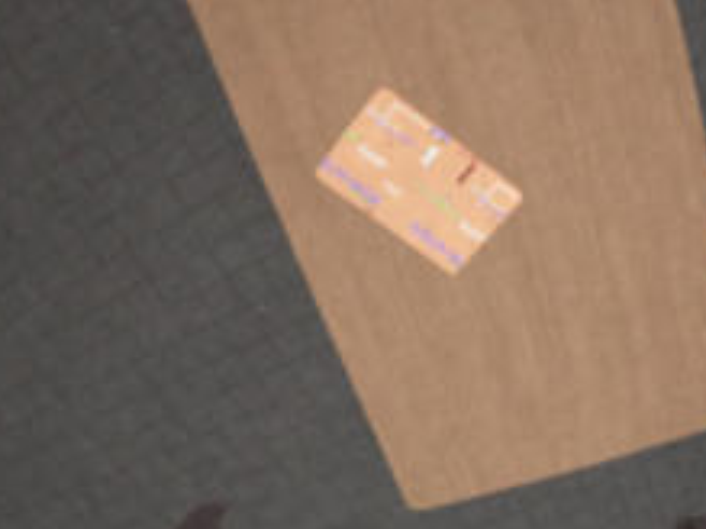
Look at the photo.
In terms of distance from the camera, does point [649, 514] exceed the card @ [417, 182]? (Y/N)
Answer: Y
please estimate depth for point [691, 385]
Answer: 37.9 cm
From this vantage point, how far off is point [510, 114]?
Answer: 32.9 cm
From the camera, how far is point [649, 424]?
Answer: 39.1 cm
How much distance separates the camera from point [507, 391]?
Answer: 38.8 cm
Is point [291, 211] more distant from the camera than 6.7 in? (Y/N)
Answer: Y
